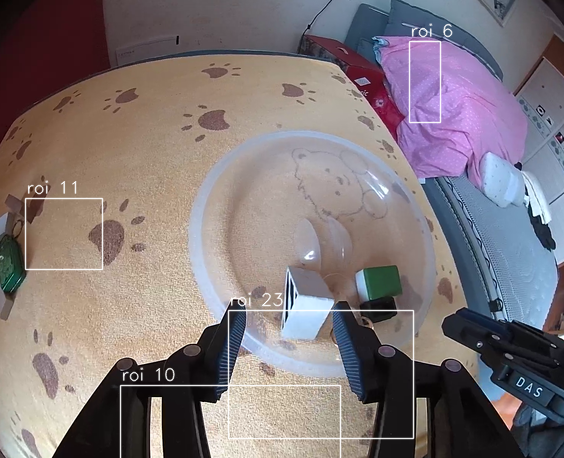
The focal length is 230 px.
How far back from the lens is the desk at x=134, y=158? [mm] 211 mm.
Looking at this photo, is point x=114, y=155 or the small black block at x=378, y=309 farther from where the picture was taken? Point x=114, y=155.
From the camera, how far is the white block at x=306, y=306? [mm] 158 mm.
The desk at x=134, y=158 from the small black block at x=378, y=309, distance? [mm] 282 mm.
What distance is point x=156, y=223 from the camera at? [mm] 188 mm.
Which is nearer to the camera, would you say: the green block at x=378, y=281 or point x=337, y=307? Point x=337, y=307.
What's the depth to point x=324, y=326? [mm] 181 mm.
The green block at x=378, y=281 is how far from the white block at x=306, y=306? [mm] 73 mm.
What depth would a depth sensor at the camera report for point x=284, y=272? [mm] 194 mm.
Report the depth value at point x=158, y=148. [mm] 223 mm.
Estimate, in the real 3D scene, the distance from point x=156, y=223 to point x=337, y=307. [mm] 166 mm.
